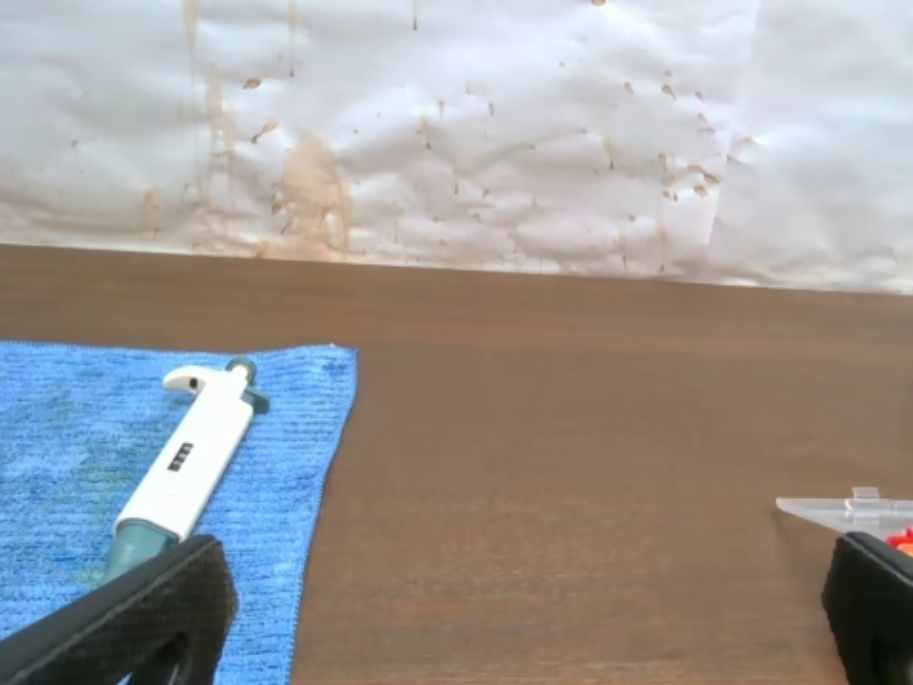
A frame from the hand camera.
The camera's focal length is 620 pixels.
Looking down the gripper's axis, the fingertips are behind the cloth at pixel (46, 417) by 22 centimeters.
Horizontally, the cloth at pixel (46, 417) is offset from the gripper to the left.
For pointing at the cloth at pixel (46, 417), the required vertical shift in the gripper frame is down.
